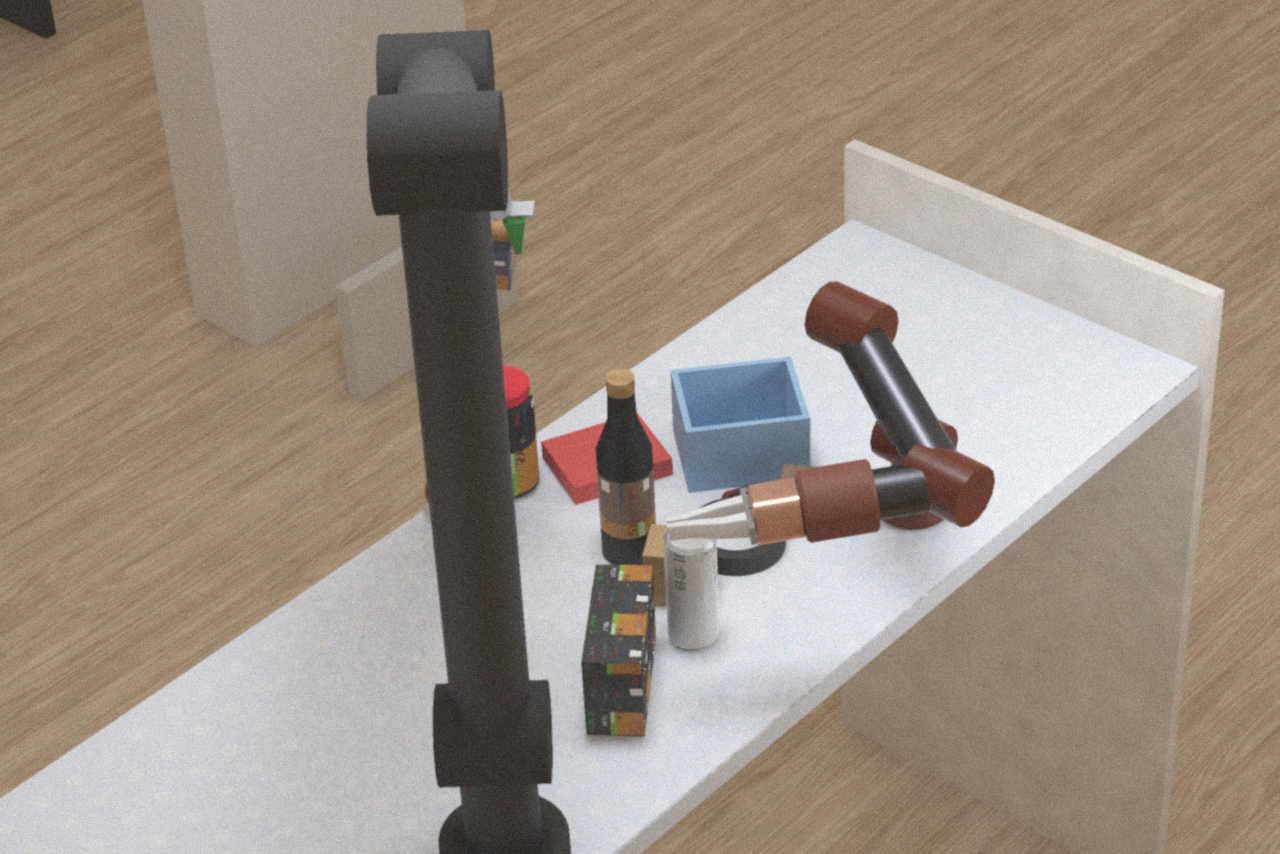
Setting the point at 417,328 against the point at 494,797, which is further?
the point at 494,797

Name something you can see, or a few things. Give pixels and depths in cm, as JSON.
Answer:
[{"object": "bottle", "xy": [624, 475], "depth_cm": 283.7}, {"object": "bin", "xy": [739, 422], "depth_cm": 297.1}]

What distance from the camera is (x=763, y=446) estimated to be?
2.986 m

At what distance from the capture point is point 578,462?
3022 millimetres

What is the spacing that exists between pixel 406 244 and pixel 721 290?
9.023ft

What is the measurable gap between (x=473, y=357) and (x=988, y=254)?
49.01 inches

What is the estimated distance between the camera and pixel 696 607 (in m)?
2.764

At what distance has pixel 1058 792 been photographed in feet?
12.179

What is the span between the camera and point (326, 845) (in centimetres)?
260.1

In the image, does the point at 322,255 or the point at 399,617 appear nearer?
the point at 399,617

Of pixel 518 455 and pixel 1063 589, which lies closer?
pixel 518 455

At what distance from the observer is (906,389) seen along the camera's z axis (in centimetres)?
265.5

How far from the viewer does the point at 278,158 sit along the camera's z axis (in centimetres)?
465.8

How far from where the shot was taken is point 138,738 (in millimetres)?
2731

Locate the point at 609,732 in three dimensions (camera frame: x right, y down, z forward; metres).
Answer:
(-0.030, 0.304, 2.702)

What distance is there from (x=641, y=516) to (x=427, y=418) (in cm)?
65.7

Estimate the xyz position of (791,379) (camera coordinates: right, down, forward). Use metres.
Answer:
(0.169, -0.053, 3.030)

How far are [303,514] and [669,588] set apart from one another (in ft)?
5.751
